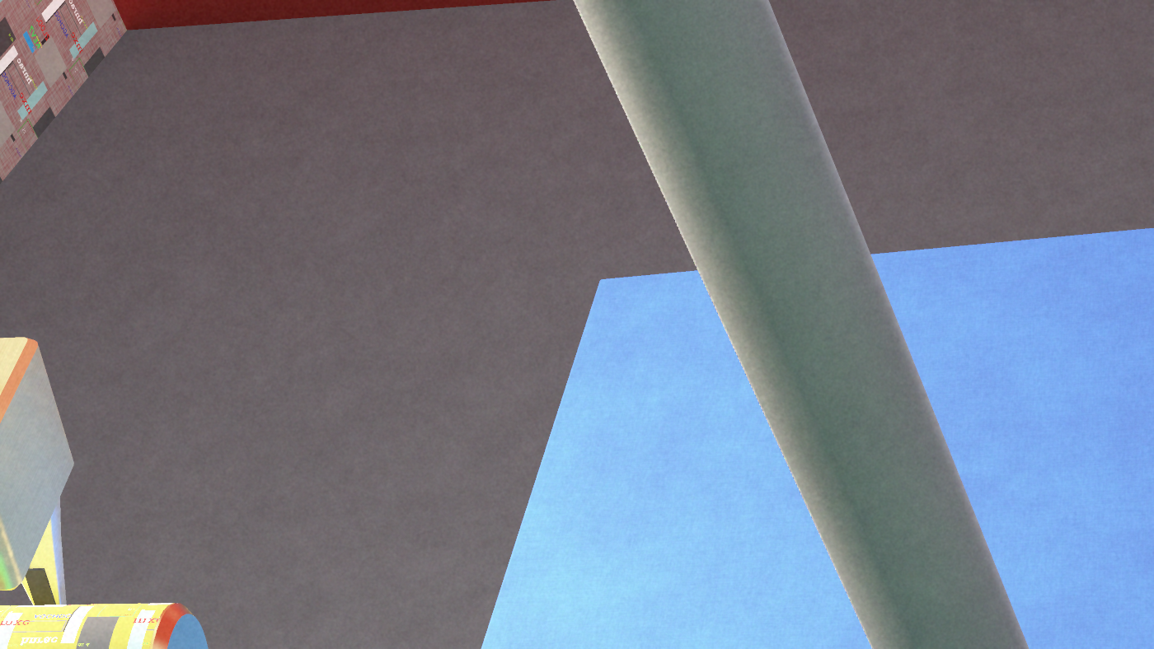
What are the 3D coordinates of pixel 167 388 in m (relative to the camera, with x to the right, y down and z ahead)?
(-0.539, 0.084, 3.005)

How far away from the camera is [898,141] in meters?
2.976

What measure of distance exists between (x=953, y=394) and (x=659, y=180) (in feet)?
2.102

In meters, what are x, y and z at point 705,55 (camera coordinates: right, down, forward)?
(0.036, -0.077, 0.648)

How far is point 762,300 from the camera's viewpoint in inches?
27.62

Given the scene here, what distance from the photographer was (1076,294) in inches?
52.57

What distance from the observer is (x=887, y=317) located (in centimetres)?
72.8

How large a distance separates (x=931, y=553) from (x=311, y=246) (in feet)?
8.087

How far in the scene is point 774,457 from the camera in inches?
51.10

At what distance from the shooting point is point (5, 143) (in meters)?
3.587

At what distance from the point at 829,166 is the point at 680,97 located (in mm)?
64

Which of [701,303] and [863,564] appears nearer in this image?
[863,564]

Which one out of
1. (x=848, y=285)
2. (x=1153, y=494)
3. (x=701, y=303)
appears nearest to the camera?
(x=848, y=285)

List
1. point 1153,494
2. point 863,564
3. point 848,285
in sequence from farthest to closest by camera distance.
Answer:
point 1153,494 > point 863,564 > point 848,285

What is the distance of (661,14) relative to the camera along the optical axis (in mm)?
640

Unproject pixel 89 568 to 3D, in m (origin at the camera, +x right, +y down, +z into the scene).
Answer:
(-0.588, 0.295, 2.753)

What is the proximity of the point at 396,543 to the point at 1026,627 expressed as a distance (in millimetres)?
1550

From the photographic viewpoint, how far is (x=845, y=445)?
0.736 m

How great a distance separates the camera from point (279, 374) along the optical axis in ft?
9.705

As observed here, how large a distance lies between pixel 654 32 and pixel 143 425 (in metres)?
2.394

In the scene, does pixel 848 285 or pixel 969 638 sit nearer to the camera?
pixel 848 285

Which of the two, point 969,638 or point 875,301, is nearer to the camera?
point 875,301

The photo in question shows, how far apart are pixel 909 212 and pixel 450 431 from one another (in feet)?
2.085
